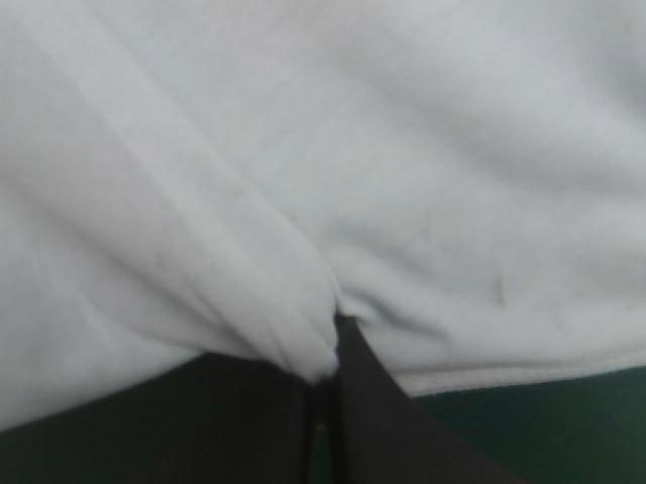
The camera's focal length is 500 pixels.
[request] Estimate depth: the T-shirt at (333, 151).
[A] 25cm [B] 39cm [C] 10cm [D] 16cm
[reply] C
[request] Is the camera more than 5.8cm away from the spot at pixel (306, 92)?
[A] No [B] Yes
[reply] B
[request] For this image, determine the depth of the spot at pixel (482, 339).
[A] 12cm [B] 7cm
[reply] A
